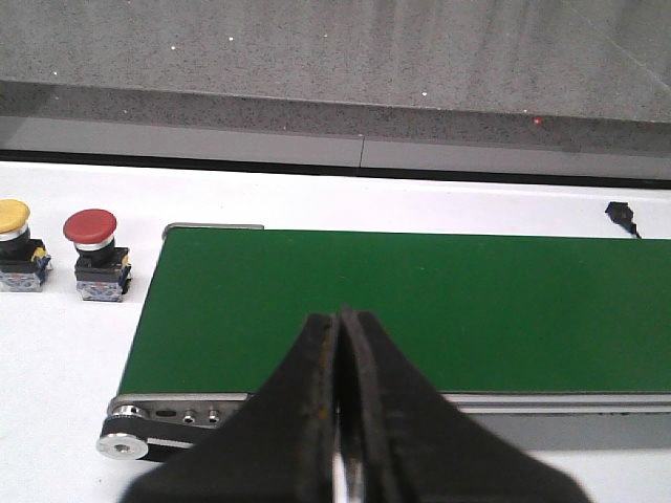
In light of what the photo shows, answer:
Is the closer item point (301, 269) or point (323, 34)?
point (301, 269)

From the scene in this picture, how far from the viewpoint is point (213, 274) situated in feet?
1.25

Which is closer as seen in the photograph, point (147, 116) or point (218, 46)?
point (147, 116)

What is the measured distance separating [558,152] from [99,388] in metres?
0.53

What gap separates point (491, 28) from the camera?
767 millimetres

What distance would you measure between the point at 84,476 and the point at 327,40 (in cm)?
55.5

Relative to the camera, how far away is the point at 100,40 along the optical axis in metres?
0.61

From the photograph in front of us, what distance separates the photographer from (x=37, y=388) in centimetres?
37.3

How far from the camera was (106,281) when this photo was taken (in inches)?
16.74

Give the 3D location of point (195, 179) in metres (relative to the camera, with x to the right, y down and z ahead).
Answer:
(-0.159, -0.055, 0.582)

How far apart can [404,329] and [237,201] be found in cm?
27.5

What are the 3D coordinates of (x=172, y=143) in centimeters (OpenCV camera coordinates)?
(-18.4, -9.6, 58.0)

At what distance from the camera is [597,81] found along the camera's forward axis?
641 mm

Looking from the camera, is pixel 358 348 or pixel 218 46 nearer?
pixel 358 348

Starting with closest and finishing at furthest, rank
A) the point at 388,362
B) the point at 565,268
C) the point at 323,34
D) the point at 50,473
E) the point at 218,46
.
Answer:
the point at 388,362, the point at 50,473, the point at 565,268, the point at 218,46, the point at 323,34

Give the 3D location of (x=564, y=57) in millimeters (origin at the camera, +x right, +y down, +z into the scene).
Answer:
(307, -230, 697)

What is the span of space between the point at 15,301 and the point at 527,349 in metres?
0.41

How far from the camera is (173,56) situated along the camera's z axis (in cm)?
59.8

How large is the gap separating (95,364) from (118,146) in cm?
27.9

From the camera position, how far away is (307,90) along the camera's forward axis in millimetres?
559

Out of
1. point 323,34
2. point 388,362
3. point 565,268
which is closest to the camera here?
point 388,362

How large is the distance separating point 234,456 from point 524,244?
0.41 meters

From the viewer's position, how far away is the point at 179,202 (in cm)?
54.9
